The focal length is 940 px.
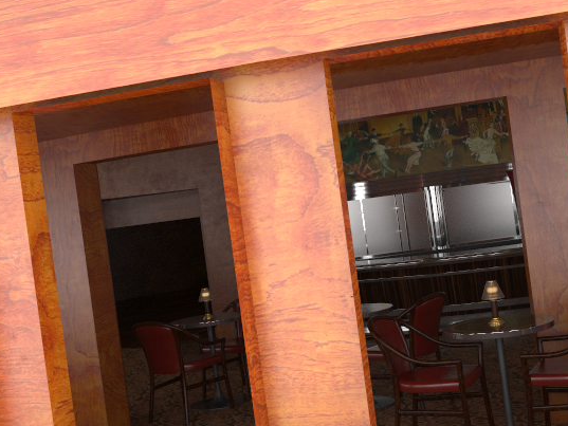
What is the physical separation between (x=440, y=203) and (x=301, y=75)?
11984mm

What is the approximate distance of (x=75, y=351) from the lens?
6.79 m

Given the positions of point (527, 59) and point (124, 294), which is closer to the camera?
point (527, 59)

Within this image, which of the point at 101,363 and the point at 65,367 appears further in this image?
the point at 101,363

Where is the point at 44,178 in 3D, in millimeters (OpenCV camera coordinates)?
(-1732, -253, 6814)

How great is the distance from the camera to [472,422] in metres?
6.09

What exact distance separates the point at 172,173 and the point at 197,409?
755 cm

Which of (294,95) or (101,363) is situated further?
(101,363)

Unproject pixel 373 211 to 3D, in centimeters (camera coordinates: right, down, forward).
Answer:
(148, -2, 1545)

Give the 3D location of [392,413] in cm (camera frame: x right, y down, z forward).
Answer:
(77, 142, 662)

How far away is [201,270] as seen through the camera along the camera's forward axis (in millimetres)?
28571

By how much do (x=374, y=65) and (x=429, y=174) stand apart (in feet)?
33.7

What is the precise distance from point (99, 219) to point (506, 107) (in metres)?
3.01

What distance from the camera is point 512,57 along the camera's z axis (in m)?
5.54

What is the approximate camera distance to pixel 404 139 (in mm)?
15233

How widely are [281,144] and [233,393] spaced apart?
4971 mm

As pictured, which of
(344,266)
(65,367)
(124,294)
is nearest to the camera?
(344,266)

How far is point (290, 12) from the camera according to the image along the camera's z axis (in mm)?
3320

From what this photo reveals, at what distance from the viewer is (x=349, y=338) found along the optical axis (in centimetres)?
353

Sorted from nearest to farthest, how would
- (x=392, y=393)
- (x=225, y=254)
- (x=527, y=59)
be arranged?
(x=527, y=59)
(x=392, y=393)
(x=225, y=254)

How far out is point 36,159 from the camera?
151 inches

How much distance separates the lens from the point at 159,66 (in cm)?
345

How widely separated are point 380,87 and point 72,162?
2.29m
